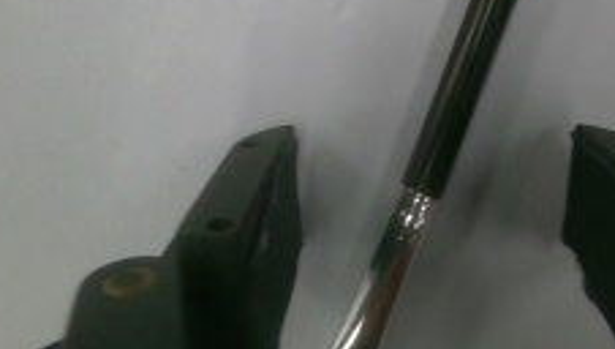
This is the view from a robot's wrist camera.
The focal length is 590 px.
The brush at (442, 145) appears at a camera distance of 0.10 metres.
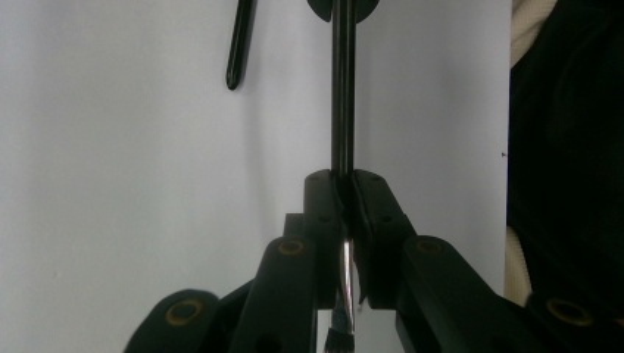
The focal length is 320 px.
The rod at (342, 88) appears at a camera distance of 0.10 metres.
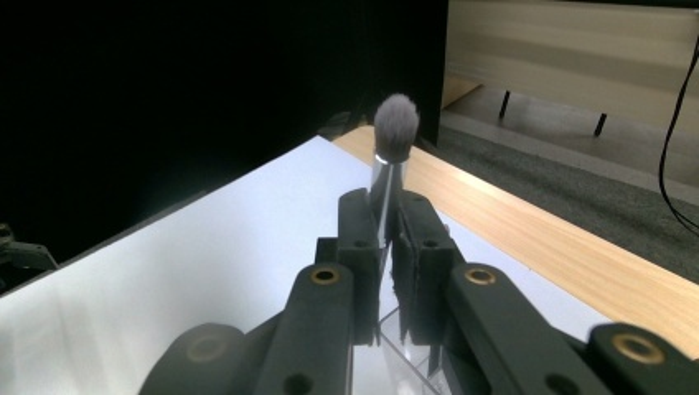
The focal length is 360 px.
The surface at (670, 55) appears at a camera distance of 1.01 metres.
